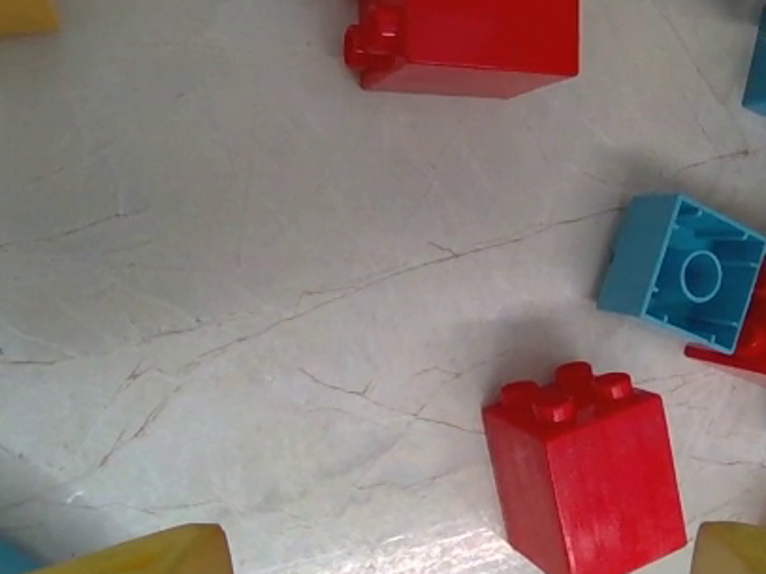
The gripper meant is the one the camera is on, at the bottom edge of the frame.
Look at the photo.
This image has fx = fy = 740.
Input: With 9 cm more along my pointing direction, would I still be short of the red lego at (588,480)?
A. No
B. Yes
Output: A.
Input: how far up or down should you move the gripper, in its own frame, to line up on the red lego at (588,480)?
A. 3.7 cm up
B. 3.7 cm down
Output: B.
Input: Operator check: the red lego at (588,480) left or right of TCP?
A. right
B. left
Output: A.
